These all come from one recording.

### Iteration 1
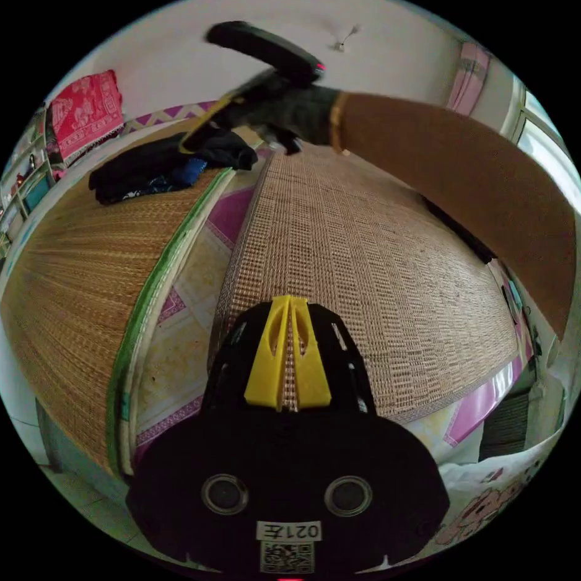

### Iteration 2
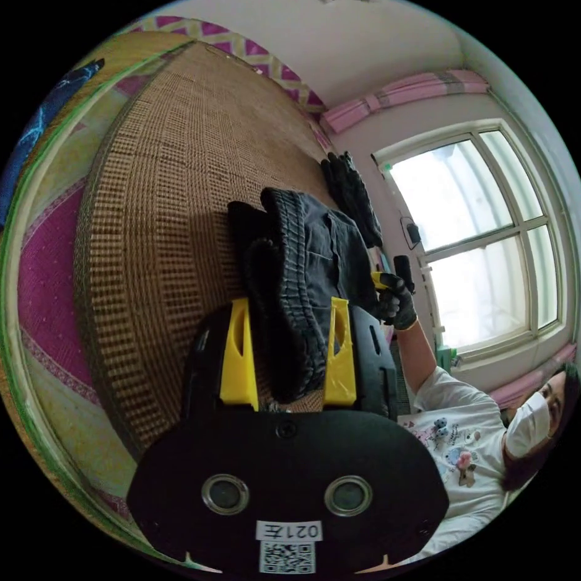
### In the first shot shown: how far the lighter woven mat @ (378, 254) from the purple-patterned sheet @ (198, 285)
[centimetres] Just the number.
30.0

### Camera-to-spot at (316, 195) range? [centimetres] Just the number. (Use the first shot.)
36.0

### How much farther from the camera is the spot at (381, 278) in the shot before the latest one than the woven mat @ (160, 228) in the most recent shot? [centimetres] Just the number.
13.4

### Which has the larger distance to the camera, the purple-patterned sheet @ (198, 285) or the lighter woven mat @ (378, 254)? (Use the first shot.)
lighter woven mat

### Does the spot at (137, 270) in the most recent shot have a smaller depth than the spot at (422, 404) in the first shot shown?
yes

